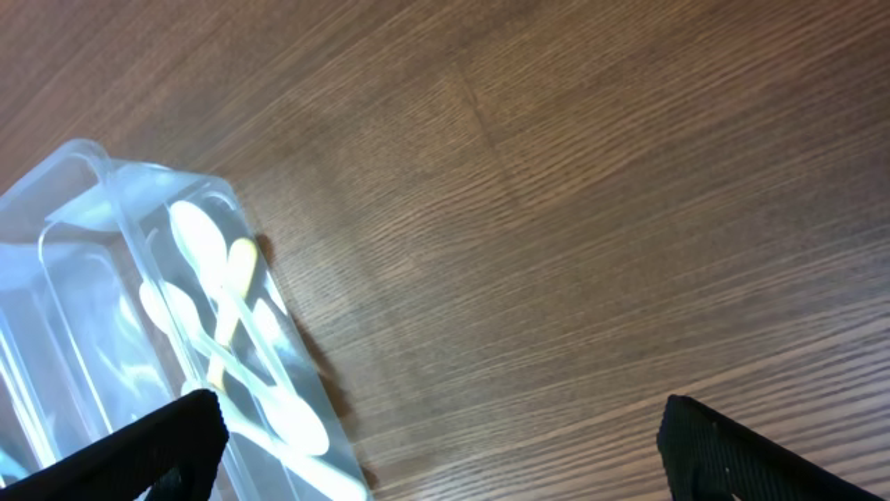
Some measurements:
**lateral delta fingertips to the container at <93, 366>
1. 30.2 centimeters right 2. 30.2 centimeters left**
2

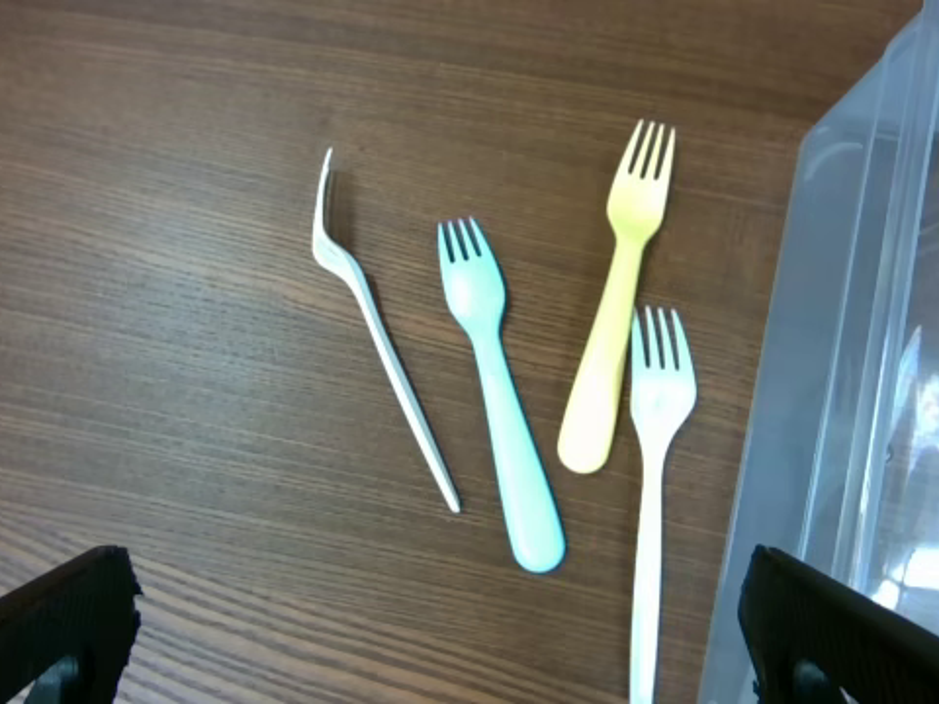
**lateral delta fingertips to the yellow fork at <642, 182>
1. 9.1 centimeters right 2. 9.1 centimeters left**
1

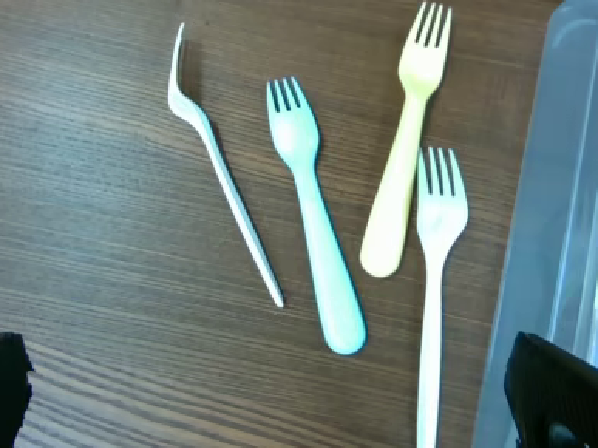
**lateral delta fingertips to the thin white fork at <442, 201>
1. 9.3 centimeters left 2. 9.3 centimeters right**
2

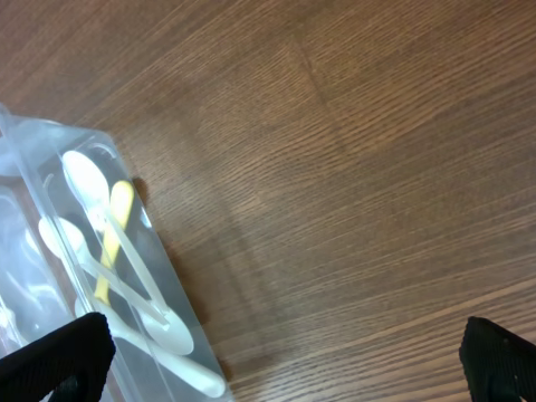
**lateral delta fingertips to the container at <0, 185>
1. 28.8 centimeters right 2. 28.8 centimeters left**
2

